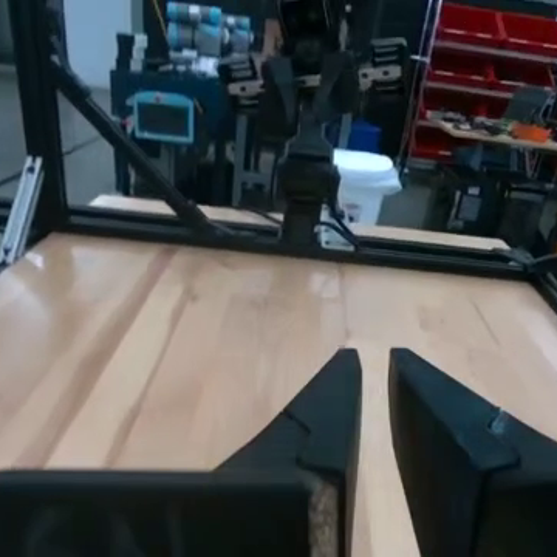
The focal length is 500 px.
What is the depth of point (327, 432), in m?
0.068
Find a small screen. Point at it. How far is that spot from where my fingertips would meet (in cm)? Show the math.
Where the fingertips would meet: pixel (371, 365), depth: about 10.9 cm
Small screen: pixel (158, 116), depth: about 231.3 cm
Ahead = object depth - fingertip depth = 231.3 - 10.9 = 220.4 cm
Right of the fingertips: about -76.8 cm
Down from the fingertips: about -77.4 cm
Straight-line distance = sqrt(ahead^2 + right^2 + down^2) = sqrt(220.4^2 + (-76.8)^2 + (-77.4)^2) = 245.9 cm
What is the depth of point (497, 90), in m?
3.478
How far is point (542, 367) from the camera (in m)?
0.560
